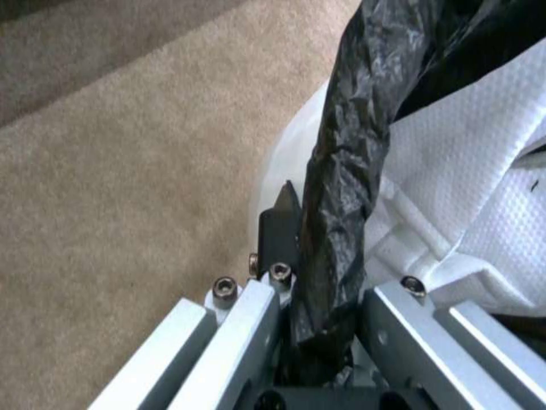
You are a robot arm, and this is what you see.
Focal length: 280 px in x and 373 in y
Input: Please tell me the depth of the spot at pixel (321, 54) as seen from the camera.
Output: Around 72.4 cm
Input: Distance of the spot at pixel (359, 64) from the lens?
Output: Around 8.4 cm
Input: what is distance between the spot at pixel (20, 187) and the spot at pixel (359, 64)
Output: Around 47.1 cm
Input: Is it the spot at pixel (220, 252) or the spot at pixel (207, 377) that's closer to the camera?
Output: The spot at pixel (207, 377)
